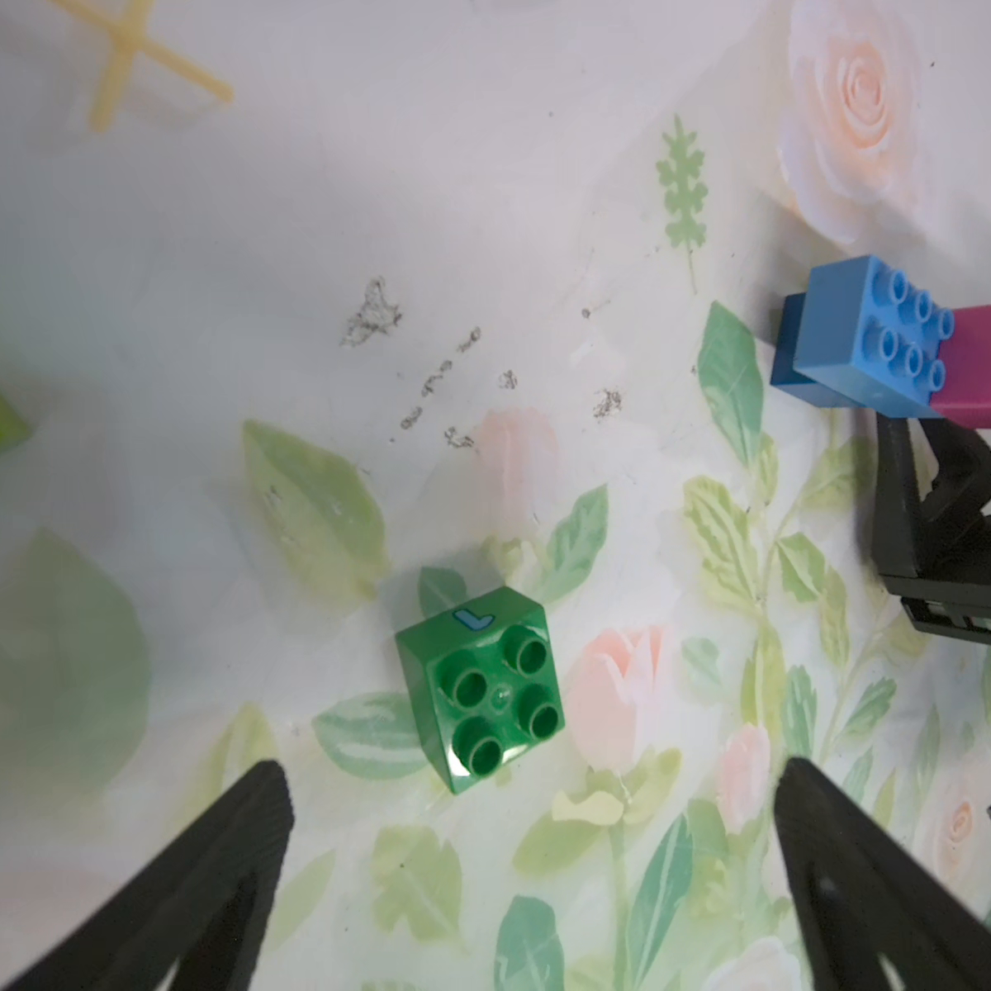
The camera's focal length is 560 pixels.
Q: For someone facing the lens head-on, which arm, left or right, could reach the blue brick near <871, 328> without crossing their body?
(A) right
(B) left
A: (B) left
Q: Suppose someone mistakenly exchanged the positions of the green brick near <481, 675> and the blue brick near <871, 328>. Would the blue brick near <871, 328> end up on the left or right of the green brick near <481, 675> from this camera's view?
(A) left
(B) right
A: (A) left
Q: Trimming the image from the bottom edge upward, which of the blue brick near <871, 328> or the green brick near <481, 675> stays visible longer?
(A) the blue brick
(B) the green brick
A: (A) the blue brick
